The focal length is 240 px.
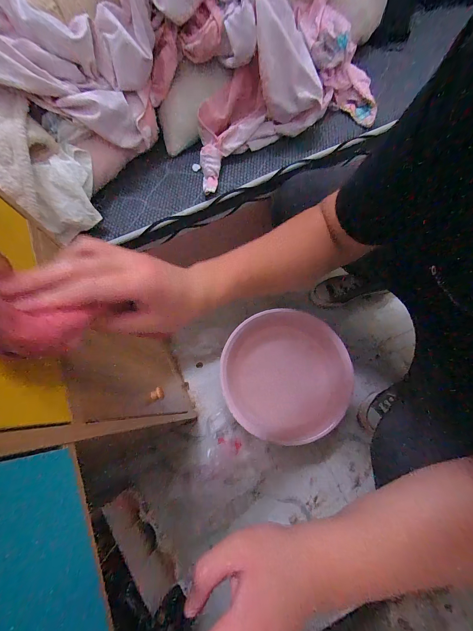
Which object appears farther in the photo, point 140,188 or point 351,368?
point 351,368

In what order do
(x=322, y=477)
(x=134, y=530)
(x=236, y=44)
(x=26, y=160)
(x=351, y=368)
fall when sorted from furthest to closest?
(x=351, y=368)
(x=322, y=477)
(x=134, y=530)
(x=236, y=44)
(x=26, y=160)

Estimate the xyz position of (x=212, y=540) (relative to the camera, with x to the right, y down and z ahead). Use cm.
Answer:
(-6.1, 57.8, 62.2)

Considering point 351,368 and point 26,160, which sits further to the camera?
point 351,368

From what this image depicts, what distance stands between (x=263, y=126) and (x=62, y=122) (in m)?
0.404

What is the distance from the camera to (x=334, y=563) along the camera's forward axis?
0.719ft

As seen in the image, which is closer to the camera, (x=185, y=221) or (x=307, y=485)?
(x=185, y=221)

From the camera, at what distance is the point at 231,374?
2.427 ft

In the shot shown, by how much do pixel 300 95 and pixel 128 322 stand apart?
596mm

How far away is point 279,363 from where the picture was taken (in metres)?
0.800

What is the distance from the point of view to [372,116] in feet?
1.836

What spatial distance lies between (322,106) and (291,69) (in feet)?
0.355

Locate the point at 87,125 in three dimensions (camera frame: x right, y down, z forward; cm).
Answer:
(-28.9, -36.9, 47.0)

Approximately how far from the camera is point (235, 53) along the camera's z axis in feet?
1.577

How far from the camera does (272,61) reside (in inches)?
18.47

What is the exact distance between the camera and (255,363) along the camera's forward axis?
78.6 cm

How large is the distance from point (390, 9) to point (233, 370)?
1.072 metres

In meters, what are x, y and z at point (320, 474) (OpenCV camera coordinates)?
(0.241, 0.459, 0.697)

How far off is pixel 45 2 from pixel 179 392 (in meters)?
0.898

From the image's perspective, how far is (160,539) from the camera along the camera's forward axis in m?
0.615

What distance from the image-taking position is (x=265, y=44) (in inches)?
17.83

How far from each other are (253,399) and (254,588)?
1.765 feet

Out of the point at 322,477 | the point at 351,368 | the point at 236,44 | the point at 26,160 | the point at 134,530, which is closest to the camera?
the point at 26,160
